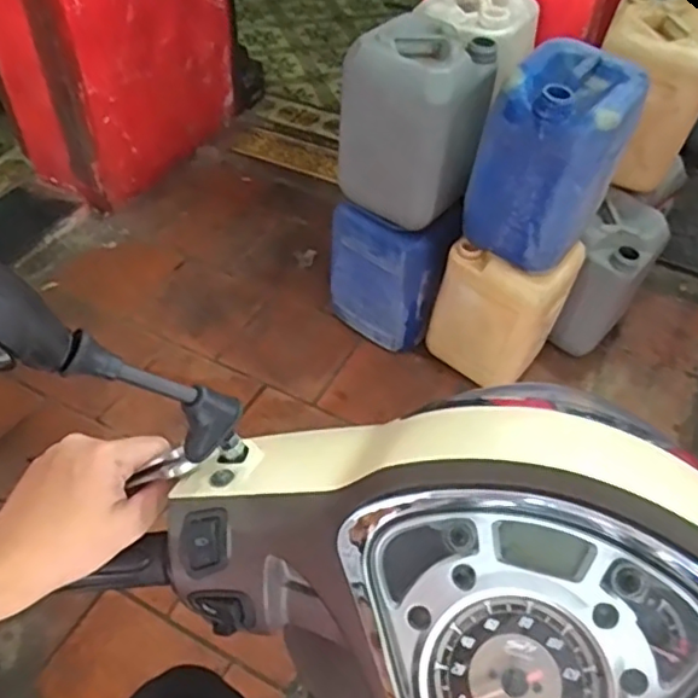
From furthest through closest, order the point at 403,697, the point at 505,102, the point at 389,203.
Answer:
1. the point at 389,203
2. the point at 505,102
3. the point at 403,697

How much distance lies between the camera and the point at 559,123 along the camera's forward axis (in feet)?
4.244

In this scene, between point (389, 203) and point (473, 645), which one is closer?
point (473, 645)

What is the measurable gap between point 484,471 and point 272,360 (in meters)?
1.517

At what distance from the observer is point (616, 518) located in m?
0.350

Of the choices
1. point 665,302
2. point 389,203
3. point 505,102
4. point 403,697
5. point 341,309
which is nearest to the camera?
point 403,697

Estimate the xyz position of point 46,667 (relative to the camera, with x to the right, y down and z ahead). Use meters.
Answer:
(-0.597, 0.628, 1.345)

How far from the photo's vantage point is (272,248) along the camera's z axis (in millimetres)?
2226

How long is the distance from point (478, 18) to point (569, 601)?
1.506m

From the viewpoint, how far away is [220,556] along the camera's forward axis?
388 millimetres

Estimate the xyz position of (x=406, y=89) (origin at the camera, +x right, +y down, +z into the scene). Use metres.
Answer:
(0.116, -0.526, 1.396)

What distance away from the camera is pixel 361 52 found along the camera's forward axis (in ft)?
4.704

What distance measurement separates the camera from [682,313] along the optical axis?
2.155 meters

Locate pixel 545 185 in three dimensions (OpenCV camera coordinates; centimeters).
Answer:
(38.5, -32.1, 135.2)

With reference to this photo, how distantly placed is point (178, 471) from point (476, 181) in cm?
121.6

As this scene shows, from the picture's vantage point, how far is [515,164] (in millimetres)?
1360

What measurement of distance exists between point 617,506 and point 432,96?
44.95 inches

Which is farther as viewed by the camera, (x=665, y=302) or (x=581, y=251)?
(x=665, y=302)

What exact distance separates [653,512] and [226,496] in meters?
0.229

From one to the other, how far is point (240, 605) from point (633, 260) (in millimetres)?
1536

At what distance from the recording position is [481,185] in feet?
4.813

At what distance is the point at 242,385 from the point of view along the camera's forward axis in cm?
171.6

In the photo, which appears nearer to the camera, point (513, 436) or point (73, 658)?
point (513, 436)
